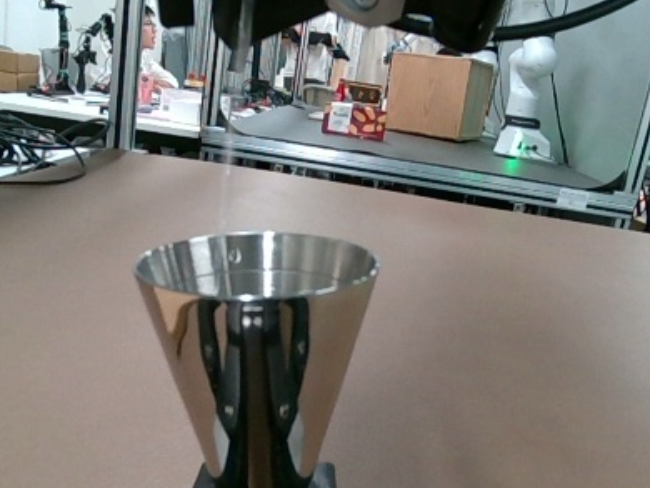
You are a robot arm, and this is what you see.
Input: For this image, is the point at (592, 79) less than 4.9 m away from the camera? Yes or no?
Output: yes
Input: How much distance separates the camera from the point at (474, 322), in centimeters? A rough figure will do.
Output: 56 cm
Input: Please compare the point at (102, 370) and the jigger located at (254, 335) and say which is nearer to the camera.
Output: the jigger located at (254, 335)
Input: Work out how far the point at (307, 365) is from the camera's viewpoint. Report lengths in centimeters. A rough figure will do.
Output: 11 cm
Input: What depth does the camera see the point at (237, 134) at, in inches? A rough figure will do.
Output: 71 in
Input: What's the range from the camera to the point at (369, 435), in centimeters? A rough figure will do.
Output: 35 cm
